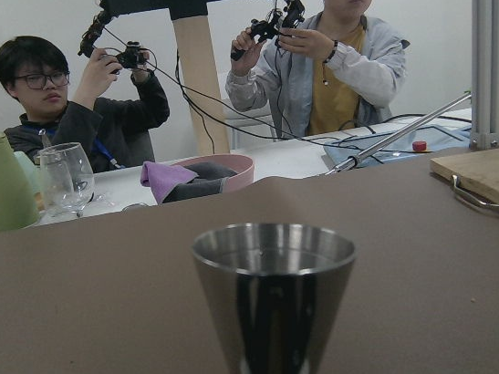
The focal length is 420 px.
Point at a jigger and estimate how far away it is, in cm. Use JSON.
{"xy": [275, 278], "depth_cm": 9.9}
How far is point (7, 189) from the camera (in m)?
0.64
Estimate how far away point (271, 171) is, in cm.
103.7
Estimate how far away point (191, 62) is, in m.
1.14
